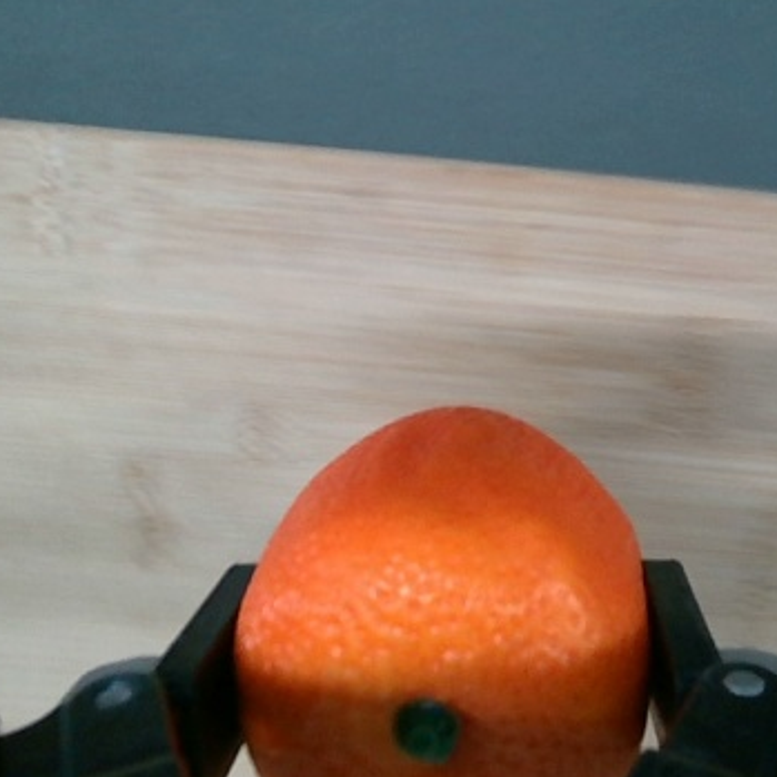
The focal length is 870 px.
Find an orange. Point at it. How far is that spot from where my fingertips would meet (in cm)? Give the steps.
Where the fingertips would meet: at (458, 636), depth ≈ 16.4 cm
Orange: at (441, 648), depth ≈ 12.0 cm
Ahead = object depth - fingertip depth = 12.0 - 16.4 = -4.4 cm
Right of the fingertips ≈ 0.0 cm
Down from the fingertips ≈ -1.5 cm
Total distance = sqrt(ahead^2 + right^2 + down^2) = sqrt((-4.4)^2 + 0.0^2 + (-1.5)^2) = 4.6 cm
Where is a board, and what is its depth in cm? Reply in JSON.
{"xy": [130, 346], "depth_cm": 24.6}
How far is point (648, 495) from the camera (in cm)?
25.2
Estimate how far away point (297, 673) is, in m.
0.122
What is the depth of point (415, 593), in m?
0.122
